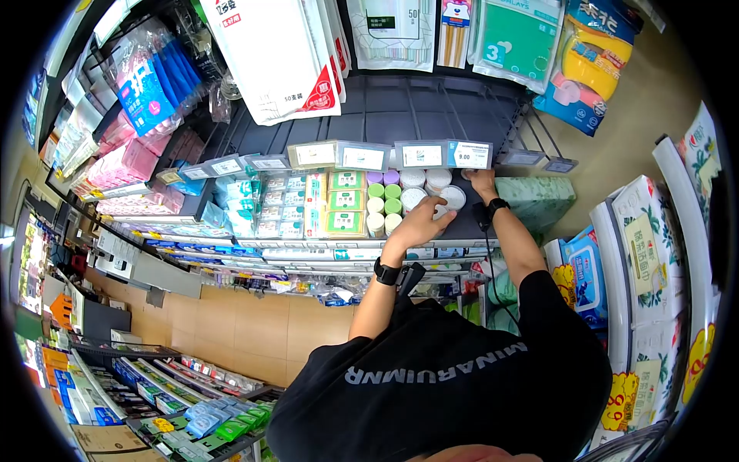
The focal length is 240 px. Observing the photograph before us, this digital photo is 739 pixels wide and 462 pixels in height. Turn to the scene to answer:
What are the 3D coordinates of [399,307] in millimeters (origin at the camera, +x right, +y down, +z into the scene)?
(89, 202, 597)

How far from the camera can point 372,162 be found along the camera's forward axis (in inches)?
13.83

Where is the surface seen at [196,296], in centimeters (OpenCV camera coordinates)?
(-157.4, 62.1, 174.6)

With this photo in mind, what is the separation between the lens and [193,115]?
48.5cm

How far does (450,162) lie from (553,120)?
472 millimetres

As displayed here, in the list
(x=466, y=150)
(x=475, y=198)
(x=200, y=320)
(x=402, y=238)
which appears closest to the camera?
(x=466, y=150)

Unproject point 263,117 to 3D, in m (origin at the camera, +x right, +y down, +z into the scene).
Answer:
(-0.155, -0.172, 0.310)

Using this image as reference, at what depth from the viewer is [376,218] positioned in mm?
627

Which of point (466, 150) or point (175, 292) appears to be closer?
point (466, 150)

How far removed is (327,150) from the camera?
0.342 metres

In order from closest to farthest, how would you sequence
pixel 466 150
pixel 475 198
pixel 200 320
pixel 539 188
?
pixel 466 150 → pixel 475 198 → pixel 539 188 → pixel 200 320

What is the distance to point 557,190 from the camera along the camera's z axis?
64.2cm

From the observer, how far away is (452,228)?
646 millimetres

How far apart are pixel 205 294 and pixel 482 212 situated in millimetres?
2153

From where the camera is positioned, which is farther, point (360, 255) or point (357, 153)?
point (360, 255)

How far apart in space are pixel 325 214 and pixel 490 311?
710 millimetres

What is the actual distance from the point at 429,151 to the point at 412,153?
2.6 cm

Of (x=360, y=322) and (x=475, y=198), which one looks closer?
(x=360, y=322)

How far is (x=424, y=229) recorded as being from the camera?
1.402 feet

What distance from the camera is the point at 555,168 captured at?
33.8 cm

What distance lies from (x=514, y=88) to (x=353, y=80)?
1.249 ft

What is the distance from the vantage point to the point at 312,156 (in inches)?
13.82

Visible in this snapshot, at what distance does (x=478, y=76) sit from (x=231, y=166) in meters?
0.544
